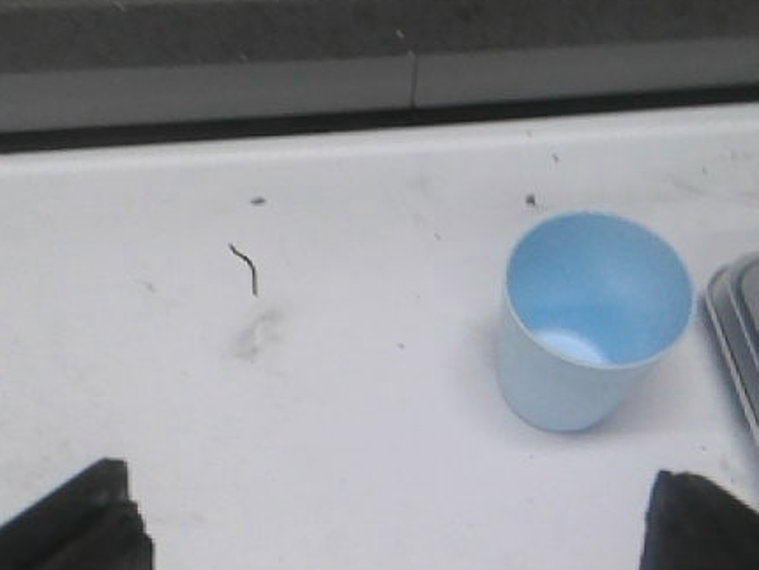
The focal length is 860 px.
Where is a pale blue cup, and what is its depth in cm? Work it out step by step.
Position in the image: (595, 288)
Endpoints: (504, 394), (650, 233)
Apparent size = √((650 − 504)² + (394 − 233)²) = 217 px
Real size ≈ 9.4 cm
Distance from the camera = focal length × real size ÷ apparent size = 860 × 9.4 ÷ 217 = 37.3 cm
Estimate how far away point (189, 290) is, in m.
0.427
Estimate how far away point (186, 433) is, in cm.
38.7
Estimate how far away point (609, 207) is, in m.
0.469
